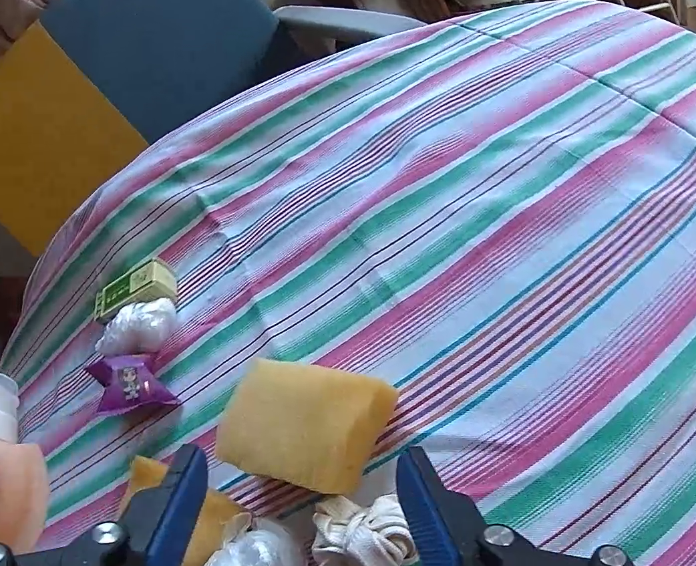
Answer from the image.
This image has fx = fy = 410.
Give the pixel coordinates of the purple packet. Don't guess: give missing if it isn't shown. -> column 132, row 385
Tell me the distance between the camera and pixel column 474, row 189. Reply in plain English. -> The depth is 25.0 cm.
is pixel column 571, row 429 closer than 7 cm to the camera -> No.
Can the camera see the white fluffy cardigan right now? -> No.
